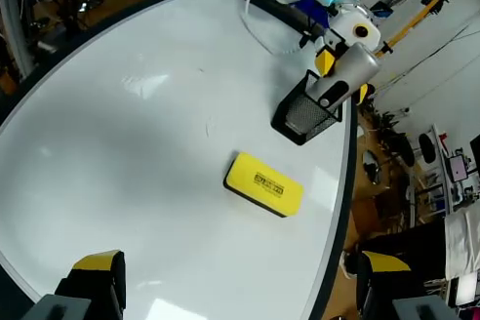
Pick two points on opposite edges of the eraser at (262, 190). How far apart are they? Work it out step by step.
Physical size ~ 5.2 cm
Opposite edges: (256, 203), (274, 170)
Apparent size = sqrt((274 - 256)**2 + (203 - 170)**2) = 38 px
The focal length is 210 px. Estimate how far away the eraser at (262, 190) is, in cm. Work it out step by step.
Depth = focal length * physical size / apparent size = 210 * 5.2 / 38 = 28.7 cm
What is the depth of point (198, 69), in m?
0.334
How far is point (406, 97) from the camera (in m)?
1.920
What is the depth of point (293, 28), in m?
0.564
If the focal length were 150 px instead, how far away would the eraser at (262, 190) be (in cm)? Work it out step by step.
Depth = focal length * physical size / apparent size = 150 * 5.2 / 38 = 20.5 cm
